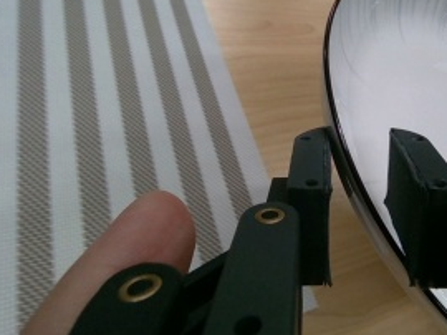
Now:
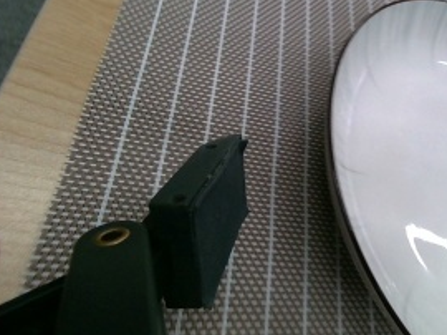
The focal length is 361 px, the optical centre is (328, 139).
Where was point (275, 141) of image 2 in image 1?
out of view
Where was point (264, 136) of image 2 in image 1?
out of view
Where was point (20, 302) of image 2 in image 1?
on the gripper
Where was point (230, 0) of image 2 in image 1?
out of view
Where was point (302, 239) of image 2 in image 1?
out of view
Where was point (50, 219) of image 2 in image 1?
out of view
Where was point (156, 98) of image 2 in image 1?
out of view
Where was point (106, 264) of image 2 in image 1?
on the gripper
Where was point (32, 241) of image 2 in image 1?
out of view
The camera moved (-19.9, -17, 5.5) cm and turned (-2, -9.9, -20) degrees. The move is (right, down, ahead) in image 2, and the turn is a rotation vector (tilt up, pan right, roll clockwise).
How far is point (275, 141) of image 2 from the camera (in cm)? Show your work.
Same point in image 1: out of view, so can't triangulate
Depth by eye ≈ 13.9 cm
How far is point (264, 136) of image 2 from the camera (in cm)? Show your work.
Same point in image 1: out of view, so can't triangulate
Depth by eye ≈ 13.8 cm
